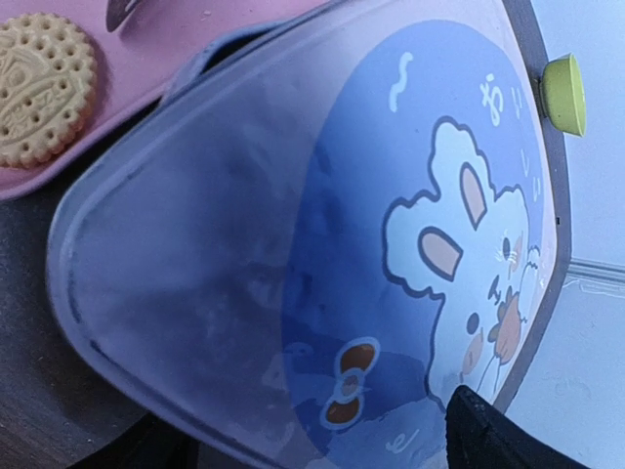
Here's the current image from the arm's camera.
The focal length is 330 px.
**Question:** In an upside-down mirrored copy of this picture, flipped only top to bottom, which half holds the small green bowl located at column 562, row 85: right or left?
**Answer:** right

**Question:** Suppose the right side of the image were blacked out. Would the round tan cookie located at column 62, row 68 be hidden?
**Answer:** no

